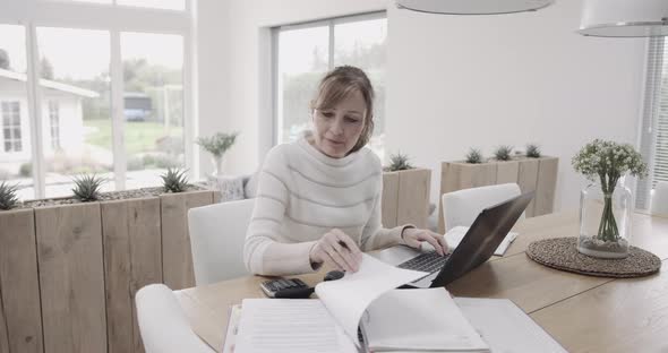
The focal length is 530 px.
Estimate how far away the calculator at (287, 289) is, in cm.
107.1
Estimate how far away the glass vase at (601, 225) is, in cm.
142.5
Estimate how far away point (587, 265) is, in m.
1.379
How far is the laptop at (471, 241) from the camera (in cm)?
117.8
